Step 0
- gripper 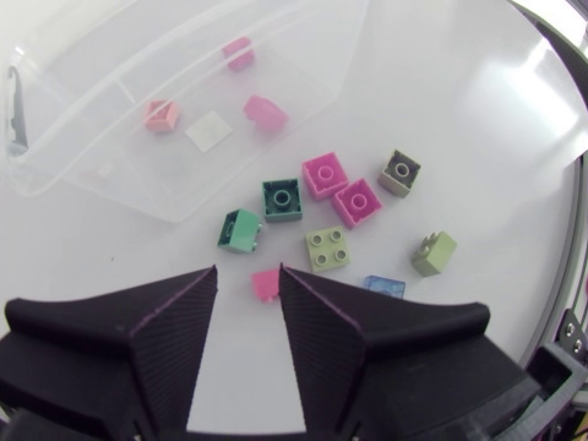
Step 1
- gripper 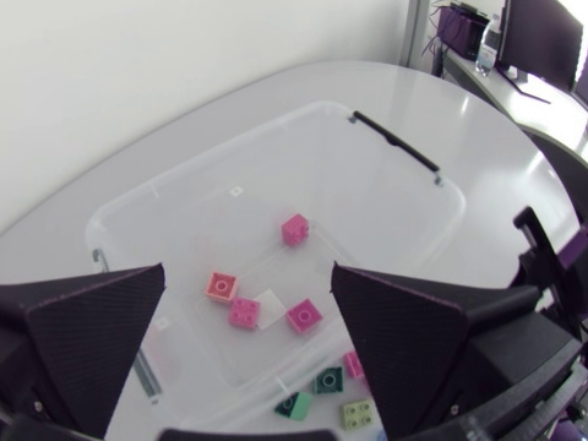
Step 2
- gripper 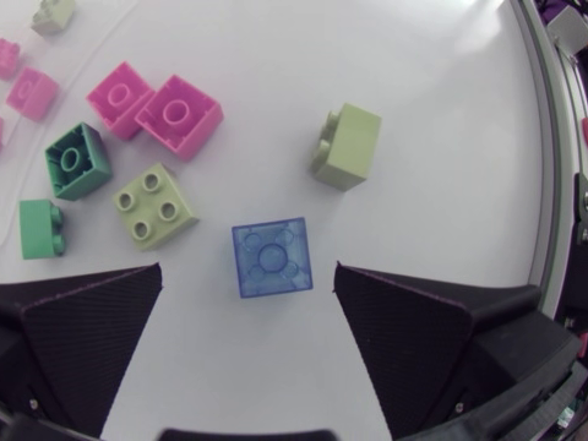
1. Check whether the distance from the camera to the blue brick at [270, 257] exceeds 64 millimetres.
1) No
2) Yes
2
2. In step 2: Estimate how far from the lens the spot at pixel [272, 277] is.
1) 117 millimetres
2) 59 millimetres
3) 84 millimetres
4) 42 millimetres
1
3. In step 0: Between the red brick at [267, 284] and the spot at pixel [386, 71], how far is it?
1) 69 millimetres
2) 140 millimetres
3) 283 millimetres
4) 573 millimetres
3
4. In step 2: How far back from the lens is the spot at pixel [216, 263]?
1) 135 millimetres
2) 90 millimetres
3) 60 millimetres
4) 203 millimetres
1
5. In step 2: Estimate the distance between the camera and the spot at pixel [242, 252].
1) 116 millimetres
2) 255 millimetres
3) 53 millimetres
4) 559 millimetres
1
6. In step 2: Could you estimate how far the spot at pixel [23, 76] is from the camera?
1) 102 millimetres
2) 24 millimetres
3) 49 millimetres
1
